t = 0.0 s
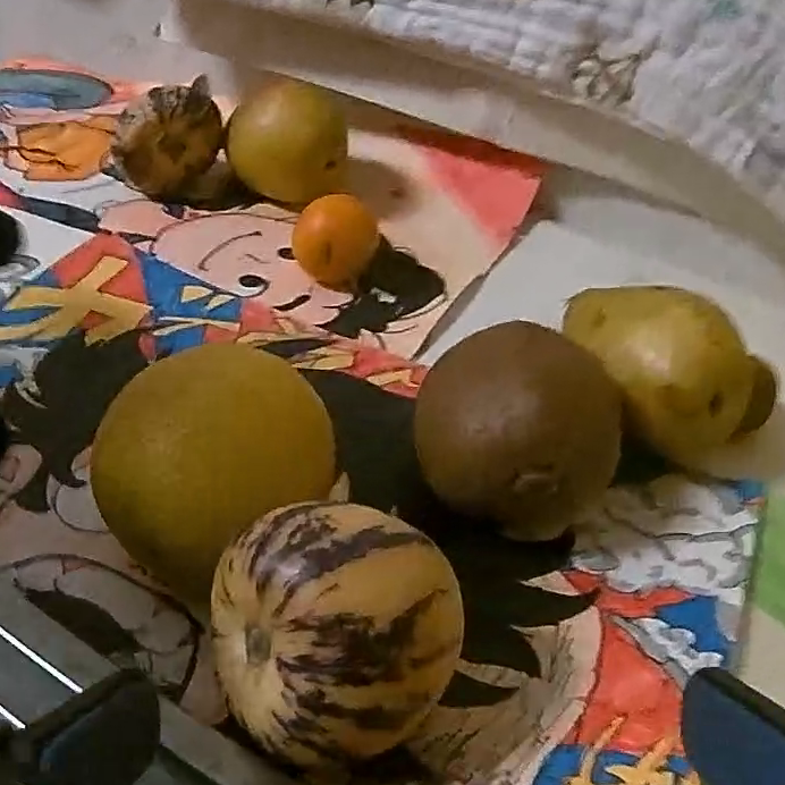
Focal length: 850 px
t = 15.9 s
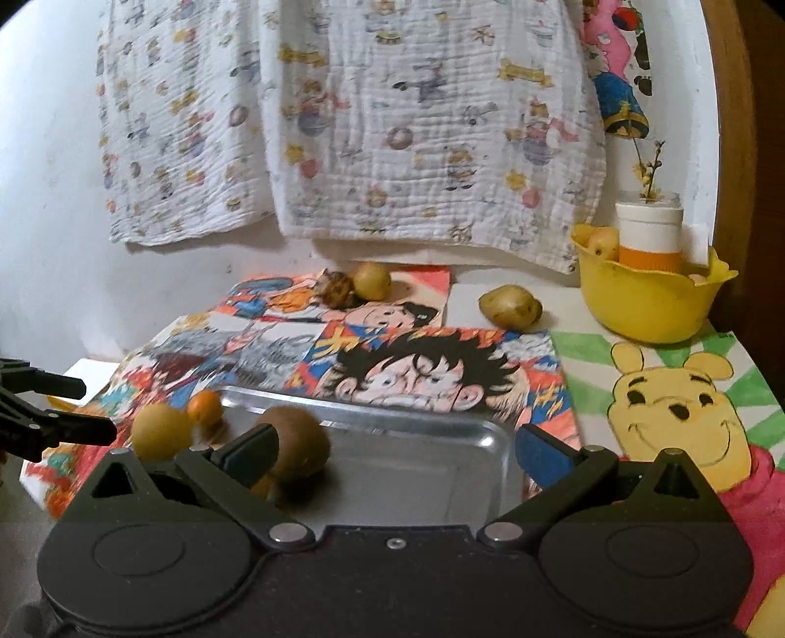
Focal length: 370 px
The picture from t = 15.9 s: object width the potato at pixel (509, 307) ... 60 millimeters
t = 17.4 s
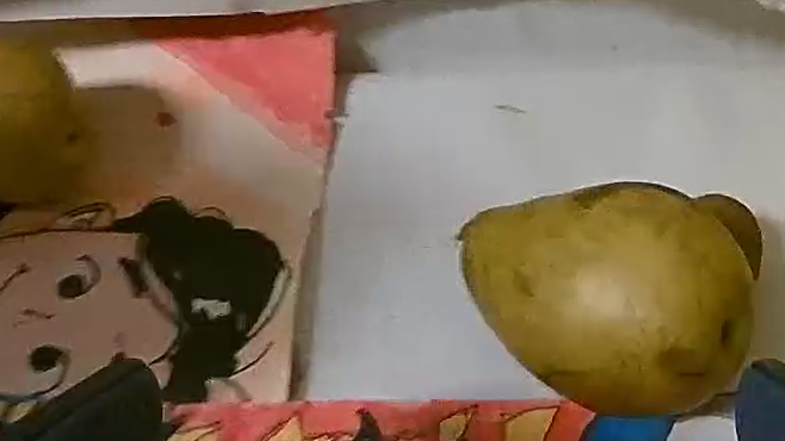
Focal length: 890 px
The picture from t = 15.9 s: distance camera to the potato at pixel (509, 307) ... 379 millimeters
